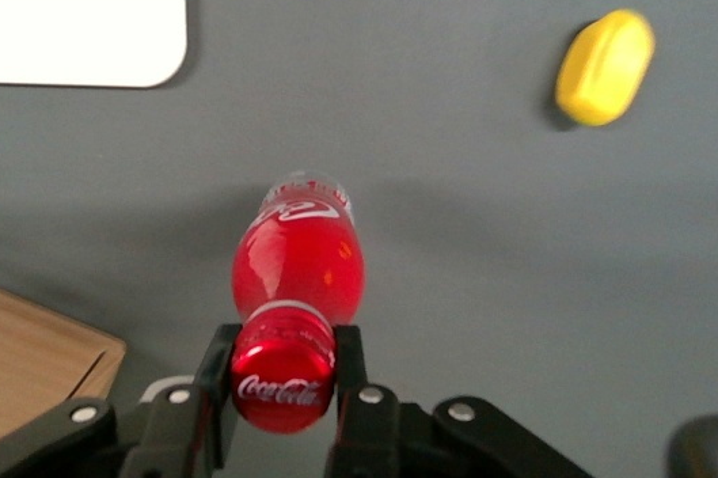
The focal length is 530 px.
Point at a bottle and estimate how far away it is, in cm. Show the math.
Location: (297, 264)
Opposite edges: (235, 301), (358, 303)
Size in the image = √((358 − 235)² + (303 − 301)²) = 123 px
Actual size ≈ 4.5 cm
Distance from the camera = focal length × actual size / size in the image = 530 × 4.5 / 123 = 19.4 cm
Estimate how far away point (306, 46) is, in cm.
39.5
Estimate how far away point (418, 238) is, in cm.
43.1
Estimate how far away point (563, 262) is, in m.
0.437
